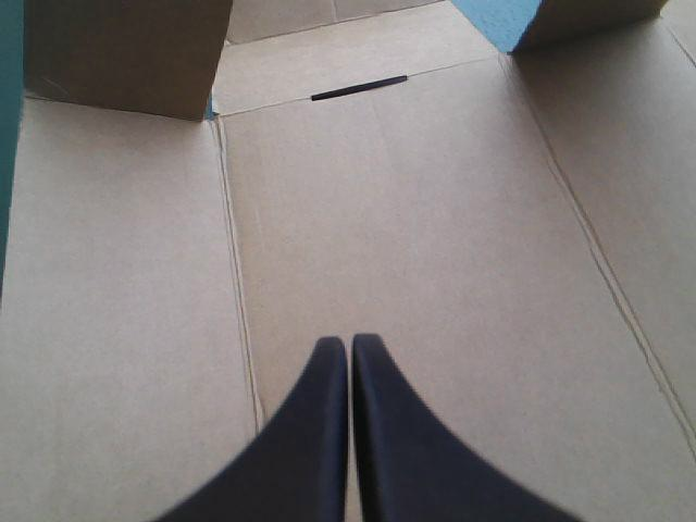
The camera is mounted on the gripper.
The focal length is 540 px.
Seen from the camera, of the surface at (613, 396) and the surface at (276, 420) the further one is the surface at (613, 396).
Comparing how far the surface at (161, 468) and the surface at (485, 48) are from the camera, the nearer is the surface at (161, 468).
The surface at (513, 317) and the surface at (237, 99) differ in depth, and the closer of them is the surface at (513, 317).
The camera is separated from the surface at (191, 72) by 31.5 cm.
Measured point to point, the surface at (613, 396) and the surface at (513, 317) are 5.8 cm apart.
